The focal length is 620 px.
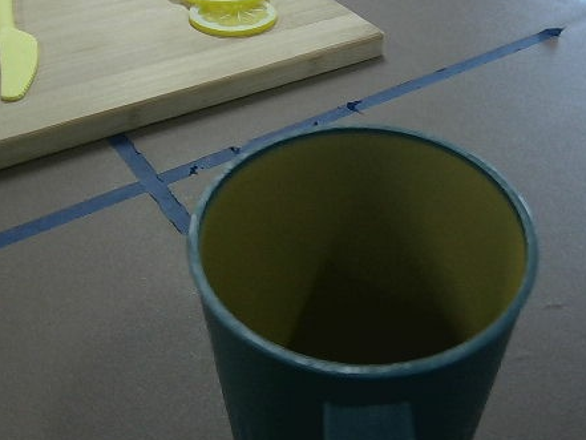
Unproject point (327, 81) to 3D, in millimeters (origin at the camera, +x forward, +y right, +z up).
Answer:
(384, 22, 87)

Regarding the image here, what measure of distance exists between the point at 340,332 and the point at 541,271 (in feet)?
0.341

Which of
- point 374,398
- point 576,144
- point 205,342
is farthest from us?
point 576,144

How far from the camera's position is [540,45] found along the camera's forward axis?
0.422m

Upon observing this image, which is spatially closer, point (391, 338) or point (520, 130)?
point (391, 338)

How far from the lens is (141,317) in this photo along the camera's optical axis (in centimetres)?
24.9

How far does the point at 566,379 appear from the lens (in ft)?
0.748

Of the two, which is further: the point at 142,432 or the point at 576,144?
the point at 576,144

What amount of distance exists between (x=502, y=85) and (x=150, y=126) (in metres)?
0.217

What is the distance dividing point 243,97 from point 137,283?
5.93 inches

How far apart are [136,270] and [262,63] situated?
0.160 meters

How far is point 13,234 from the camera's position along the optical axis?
0.283 metres

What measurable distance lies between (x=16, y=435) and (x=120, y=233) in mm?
97

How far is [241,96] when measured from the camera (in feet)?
1.204

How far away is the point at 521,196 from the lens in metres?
0.304

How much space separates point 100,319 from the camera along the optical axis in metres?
0.249

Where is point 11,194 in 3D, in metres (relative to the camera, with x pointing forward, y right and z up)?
(0.303, -0.136, 0.012)

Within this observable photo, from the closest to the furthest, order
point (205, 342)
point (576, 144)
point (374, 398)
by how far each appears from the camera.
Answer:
point (374, 398)
point (205, 342)
point (576, 144)

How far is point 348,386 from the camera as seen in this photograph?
0.411 feet

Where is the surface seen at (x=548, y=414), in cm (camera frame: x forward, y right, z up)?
(21.8, 9.0, -6.8)

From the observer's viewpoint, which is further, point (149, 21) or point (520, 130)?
point (149, 21)

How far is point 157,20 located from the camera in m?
0.409

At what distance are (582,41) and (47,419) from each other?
1.339 feet
